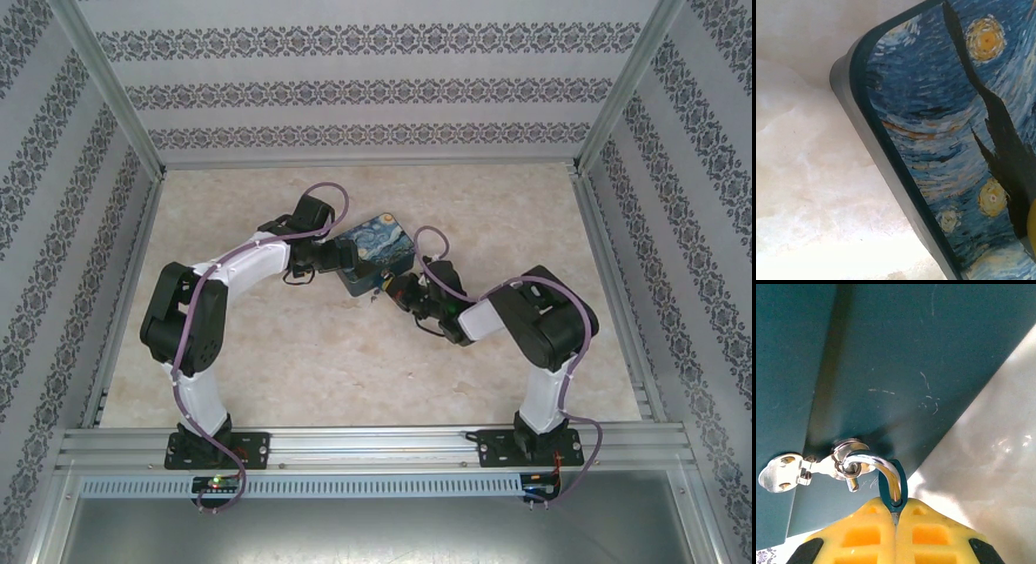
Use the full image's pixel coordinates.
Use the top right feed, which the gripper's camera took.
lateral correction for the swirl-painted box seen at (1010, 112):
right
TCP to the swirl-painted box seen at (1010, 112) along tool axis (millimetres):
7
